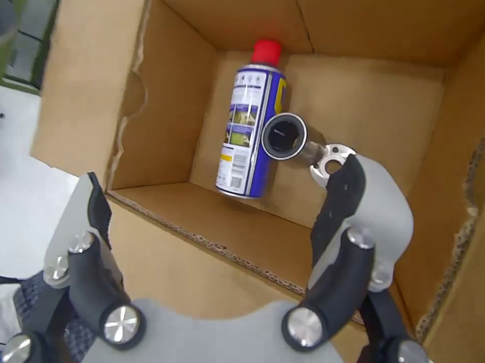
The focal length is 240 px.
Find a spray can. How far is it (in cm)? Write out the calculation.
Position in the image: (244, 164)
Edges: (238, 196), (268, 40)
Span in the image = sqrt((268 - 238)^2 + (196 - 40)^2) = 159 px
True span: about 19.8 cm
Depth = focal length * true span / span in the image = 240 * 19.8 / 159 = 29.9 cm
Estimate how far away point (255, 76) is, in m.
0.279
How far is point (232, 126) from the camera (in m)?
0.294
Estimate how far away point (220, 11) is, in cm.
25.4
